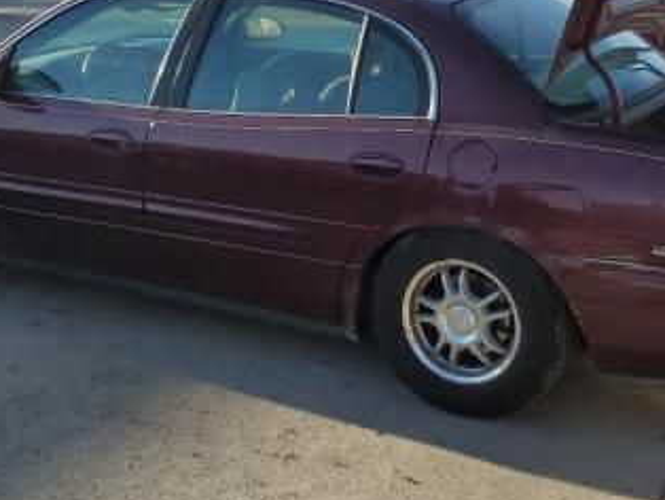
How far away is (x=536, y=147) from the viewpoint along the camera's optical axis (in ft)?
10.9

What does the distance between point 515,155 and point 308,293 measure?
96 cm

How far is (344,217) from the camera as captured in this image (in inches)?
145

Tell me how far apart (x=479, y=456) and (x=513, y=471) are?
133 mm

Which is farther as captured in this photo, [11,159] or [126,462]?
[11,159]

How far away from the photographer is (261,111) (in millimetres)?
3891

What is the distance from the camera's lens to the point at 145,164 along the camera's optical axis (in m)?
4.10

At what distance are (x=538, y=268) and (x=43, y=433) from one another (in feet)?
5.76

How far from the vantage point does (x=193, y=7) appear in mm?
4107

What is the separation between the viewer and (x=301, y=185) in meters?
3.76

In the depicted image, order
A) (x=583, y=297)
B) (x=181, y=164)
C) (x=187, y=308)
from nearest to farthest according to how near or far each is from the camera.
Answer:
(x=583, y=297) < (x=181, y=164) < (x=187, y=308)

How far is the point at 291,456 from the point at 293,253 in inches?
29.1

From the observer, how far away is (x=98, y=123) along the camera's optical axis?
4217 millimetres

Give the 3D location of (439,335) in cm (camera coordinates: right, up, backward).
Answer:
(37, -29, -368)

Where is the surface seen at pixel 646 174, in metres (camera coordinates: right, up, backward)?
(0.94, 0.23, -3.17)

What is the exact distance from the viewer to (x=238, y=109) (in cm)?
395

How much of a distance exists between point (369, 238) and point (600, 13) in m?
1.09

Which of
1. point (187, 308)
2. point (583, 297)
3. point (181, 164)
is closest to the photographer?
point (583, 297)

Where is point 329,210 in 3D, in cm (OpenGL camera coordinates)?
(-1, 14, -372)

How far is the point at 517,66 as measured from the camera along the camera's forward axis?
349cm

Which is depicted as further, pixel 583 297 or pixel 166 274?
pixel 166 274

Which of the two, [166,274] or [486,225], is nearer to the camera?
[486,225]

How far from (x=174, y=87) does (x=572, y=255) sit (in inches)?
66.2
